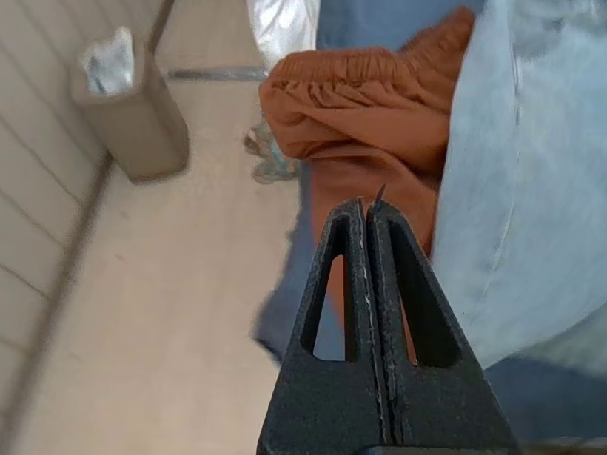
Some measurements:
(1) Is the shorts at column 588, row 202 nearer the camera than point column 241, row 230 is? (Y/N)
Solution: Y.
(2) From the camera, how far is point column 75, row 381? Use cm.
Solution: 116.5 cm.
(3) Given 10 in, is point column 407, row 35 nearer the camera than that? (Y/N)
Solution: N.
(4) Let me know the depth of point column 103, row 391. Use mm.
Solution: 1136 mm.
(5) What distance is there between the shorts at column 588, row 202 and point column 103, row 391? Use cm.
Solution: 110.1 cm.
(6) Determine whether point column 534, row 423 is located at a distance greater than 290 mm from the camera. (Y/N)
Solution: Y.
